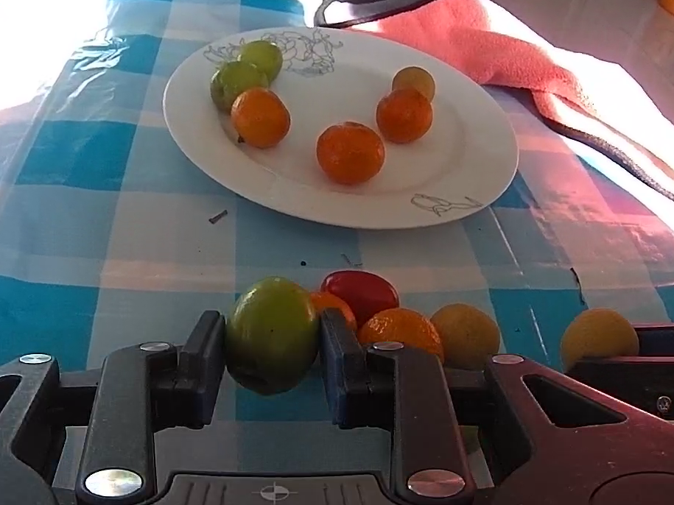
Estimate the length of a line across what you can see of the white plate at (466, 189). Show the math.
Physical size ≈ 20.4 cm
Opposite edges: (162, 103), (518, 153)
Size in pixels = √((518 − 162)² + (153 − 103)²) = 359 px
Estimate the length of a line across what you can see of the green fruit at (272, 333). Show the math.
Physical size ≈ 3.1 cm
Opposite edges: (272, 277), (272, 394)
Size in pixels = 394 − 277 = 117 px
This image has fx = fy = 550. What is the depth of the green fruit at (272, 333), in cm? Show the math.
Depth = focal length × physical size ÷ size in pixels = 550 × 3.1 ÷ 117 = 14.6 cm
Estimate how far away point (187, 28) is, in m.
0.404
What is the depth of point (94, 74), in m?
0.340
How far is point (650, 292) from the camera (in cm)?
24.6
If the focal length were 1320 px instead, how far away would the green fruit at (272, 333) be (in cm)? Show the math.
Depth = focal length × physical size ÷ size in pixels = 1320 × 3.1 ÷ 117 = 35.0 cm
